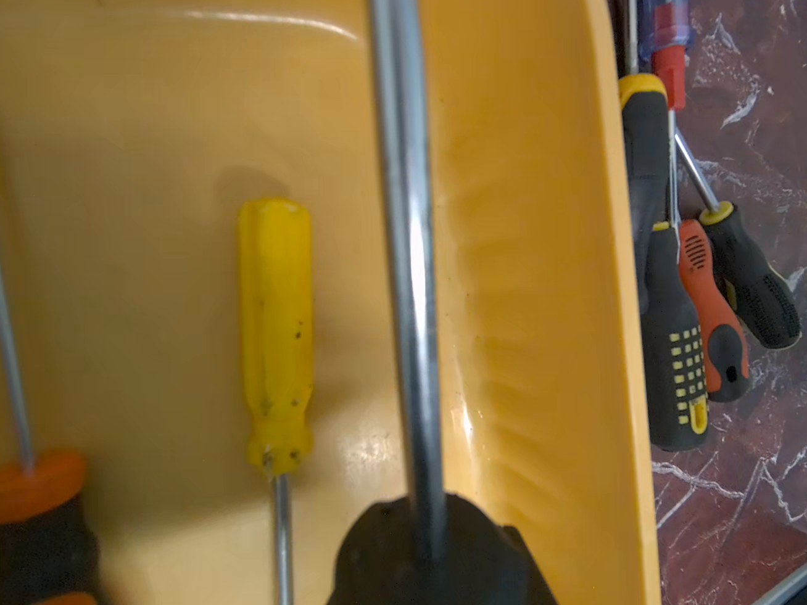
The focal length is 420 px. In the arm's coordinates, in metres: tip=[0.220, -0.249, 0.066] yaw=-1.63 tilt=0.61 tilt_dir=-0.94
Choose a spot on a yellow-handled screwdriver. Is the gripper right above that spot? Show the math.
Yellow-handled screwdriver: at (273, 221)
Spot straight below the gripper: (370, 458)
Offset right in the picture ≈ -0.029 m
Offset up in the picture ≈ 0.069 m
Picture right, in the arm's axes = (cos(yaw), sin(yaw)) = (cos(-1.63), sin(-1.63)) = (-0.059, -0.998)
Picture up, in the arm's axes = (-sin(yaw), cos(yaw)) = (0.998, -0.059)
Move = offset right × picture right + offset up × picture up = -0.029 × (-0.059, -0.998) + 0.069 × (0.998, -0.059) = (0.071, 0.025) m
Target = tip + move = (0.220, -0.249) + (0.071, 0.025) = (0.291, -0.224) m
Distance to move = √(0.071² + 0.025²) = 0.075 m
Lined up (within 0.02 m)? 0.075 ≥ 0.02, so no
